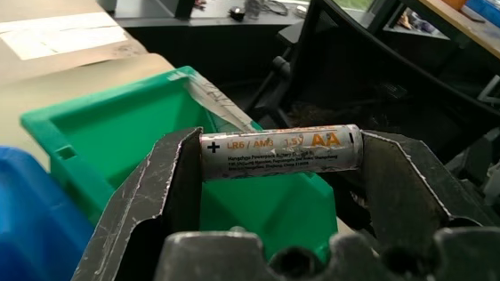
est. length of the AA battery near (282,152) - 5 centimeters
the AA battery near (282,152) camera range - 10 centimeters
